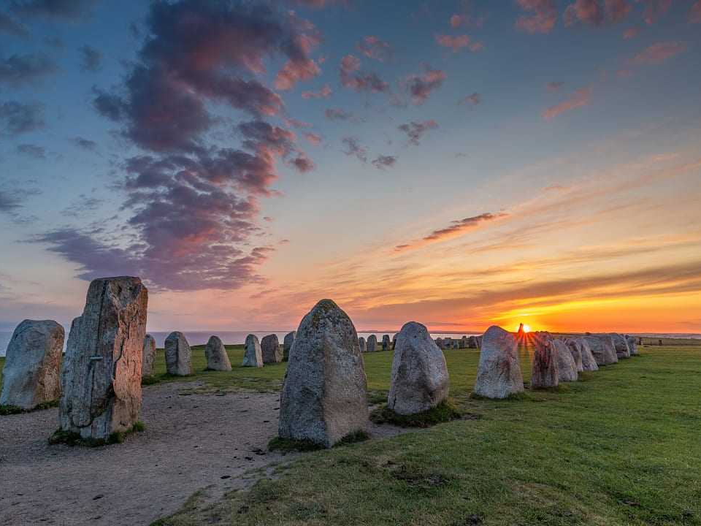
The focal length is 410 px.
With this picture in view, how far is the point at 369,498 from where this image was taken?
5740mm

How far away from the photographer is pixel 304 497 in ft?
19.0

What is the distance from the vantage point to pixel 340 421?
28.9ft

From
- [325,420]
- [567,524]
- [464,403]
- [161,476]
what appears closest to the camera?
[567,524]

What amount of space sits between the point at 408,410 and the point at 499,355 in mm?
4888

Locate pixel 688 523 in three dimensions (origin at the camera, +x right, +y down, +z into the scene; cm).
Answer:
(433, 334, 526)

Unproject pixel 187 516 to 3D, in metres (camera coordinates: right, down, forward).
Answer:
(-2.15, 3.35, 5.33)

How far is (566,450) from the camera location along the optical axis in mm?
7907

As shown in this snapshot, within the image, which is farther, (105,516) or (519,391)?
(519,391)

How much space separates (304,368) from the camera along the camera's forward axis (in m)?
8.84

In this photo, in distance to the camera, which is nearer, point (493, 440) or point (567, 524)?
point (567, 524)

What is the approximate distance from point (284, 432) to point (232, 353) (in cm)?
3106

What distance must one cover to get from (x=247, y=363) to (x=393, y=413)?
17.6 meters

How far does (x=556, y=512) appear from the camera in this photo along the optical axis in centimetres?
533

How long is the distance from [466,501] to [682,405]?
1103 centimetres

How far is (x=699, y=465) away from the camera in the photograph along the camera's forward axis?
726cm

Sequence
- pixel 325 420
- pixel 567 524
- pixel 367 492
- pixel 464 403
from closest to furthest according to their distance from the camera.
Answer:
pixel 567 524, pixel 367 492, pixel 325 420, pixel 464 403

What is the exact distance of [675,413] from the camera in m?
11.5

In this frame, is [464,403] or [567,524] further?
[464,403]

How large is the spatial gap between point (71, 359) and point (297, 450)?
21.3 ft

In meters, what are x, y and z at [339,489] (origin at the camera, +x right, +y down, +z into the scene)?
(-0.17, 3.38, 6.05)

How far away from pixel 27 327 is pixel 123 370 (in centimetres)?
692

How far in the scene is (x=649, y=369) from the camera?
21929 millimetres
